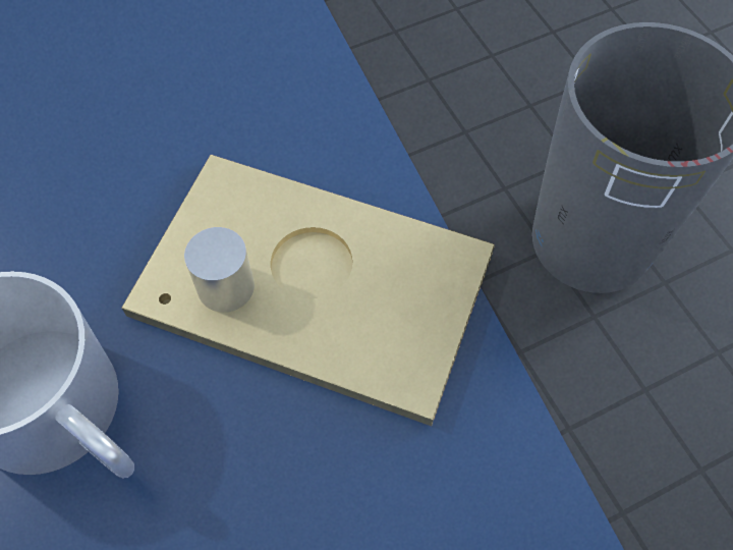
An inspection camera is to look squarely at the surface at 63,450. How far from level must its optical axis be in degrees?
~2°
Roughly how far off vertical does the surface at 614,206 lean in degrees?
~3°
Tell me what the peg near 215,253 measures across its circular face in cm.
~3 cm
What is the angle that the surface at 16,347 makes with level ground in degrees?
~0°
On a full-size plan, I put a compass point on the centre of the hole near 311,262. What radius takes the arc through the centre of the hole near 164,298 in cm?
~9 cm
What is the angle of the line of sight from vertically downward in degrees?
~29°
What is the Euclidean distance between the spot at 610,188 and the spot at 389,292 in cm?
~15 cm
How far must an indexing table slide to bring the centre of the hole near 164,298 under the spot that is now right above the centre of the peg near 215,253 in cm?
~4 cm
